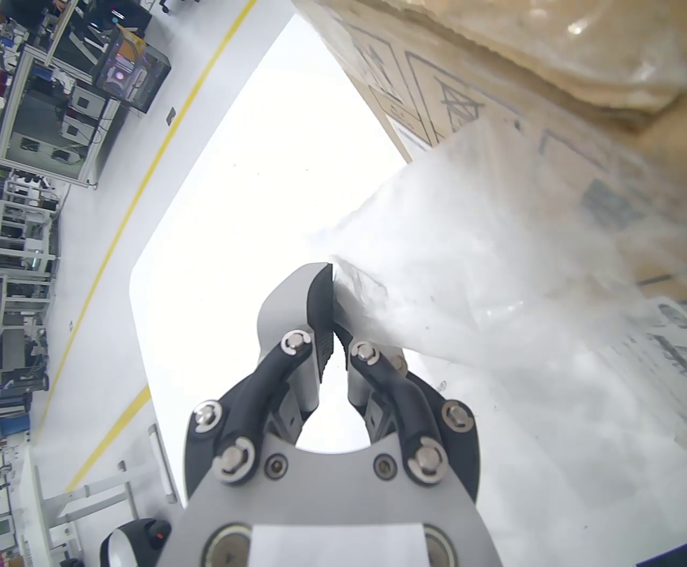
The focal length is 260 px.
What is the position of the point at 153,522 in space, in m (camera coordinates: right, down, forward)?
(-1.050, 1.371, 1.359)

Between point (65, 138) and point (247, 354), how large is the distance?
3522mm

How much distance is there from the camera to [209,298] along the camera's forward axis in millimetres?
355

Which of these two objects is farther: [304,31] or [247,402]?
[304,31]

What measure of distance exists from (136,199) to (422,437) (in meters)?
2.643

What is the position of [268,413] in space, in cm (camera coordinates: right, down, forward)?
(-1.9, 3.7, 7.4)

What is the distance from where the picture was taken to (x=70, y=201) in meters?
3.217

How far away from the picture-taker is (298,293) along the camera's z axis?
107 mm

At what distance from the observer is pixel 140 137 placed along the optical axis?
6.881ft

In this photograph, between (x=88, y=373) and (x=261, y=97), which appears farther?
(x=88, y=373)

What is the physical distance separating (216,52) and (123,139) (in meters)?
1.455

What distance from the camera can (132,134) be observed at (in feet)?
7.252

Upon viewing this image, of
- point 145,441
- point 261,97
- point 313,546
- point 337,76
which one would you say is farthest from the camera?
point 145,441

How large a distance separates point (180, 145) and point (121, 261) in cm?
110.2

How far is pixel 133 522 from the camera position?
132.3cm

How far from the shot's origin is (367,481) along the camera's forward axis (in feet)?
0.185

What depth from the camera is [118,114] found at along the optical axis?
7.676ft

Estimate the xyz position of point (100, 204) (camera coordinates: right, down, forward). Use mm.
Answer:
(-2395, -840, 2492)

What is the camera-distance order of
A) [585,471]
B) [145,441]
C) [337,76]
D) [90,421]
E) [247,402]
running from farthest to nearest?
[90,421] > [145,441] > [337,76] > [585,471] > [247,402]

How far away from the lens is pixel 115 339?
2006 mm

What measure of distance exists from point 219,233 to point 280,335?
307mm

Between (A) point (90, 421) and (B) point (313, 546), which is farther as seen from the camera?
(A) point (90, 421)

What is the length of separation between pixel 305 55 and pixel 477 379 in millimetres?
384
